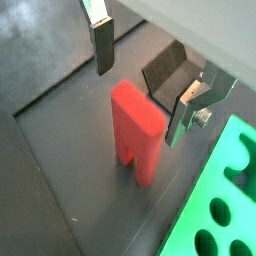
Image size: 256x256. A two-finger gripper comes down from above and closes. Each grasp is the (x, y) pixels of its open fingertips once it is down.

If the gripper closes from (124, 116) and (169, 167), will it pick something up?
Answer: No

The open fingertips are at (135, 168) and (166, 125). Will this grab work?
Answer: Yes

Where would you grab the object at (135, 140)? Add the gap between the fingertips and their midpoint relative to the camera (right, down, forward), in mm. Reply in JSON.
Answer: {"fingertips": [[120, 162], [166, 119]], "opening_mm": 68, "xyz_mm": [22, 9, 175]}

